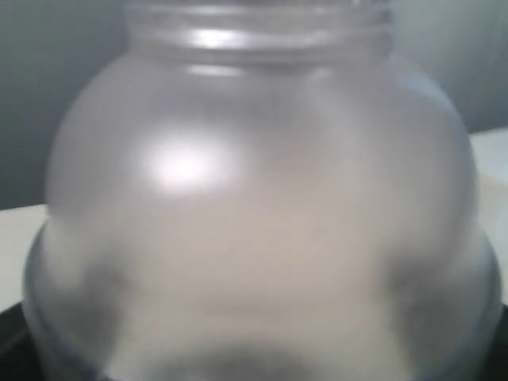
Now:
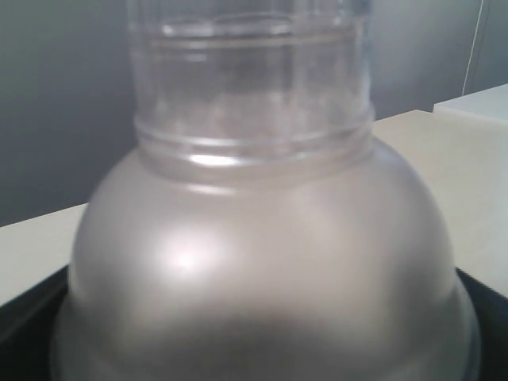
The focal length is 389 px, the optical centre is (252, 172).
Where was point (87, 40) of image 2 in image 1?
[127, 32]
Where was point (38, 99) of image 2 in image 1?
[75, 80]
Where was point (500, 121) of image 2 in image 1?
[483, 166]
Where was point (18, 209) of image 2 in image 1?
[44, 172]
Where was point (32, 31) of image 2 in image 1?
[79, 18]
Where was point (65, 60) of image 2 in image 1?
[104, 48]
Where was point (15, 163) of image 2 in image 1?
[47, 133]
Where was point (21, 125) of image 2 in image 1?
[57, 101]
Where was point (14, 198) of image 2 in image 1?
[42, 163]
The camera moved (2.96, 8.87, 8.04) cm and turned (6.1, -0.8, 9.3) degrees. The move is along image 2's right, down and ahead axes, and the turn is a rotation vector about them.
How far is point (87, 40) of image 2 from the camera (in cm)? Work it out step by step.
Same point in image 1: (127, 32)
Lens distortion: small
Without the rotation = (127, 32) rotated by (-6.1, 0.8, -9.3) degrees = (119, 98)
Parallax in y = 98 - 40 = 58 px
Pixels from centre = 98 - 172 = -74 px
Depth = (focal length * move down - pixels from centre * move ahead) / parallax = (389 * 8.87 - (-74) * 8.04) / 58 = (3450.43 - (-594.96)) / 58 = 4045.39 / 58 = 69.7 cm
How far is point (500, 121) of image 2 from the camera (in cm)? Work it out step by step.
Same point in image 1: (483, 166)
Lens distortion: small
Without the rotation = (483, 166) rotated by (-6.1, 0.8, -9.3) degrees = (489, 169)
Parallax in y = 169 - 121 = 48 px
Pixels from centre = 169 - 172 = -3 px
Depth = (focal length * move down - pixels from centre * move ahead) / parallax = (389 * 8.87 - (-3) * 8.04) / 48 = (3450.43 - (-24.12)) / 48 = 3474.55 / 48 = 72.4 cm
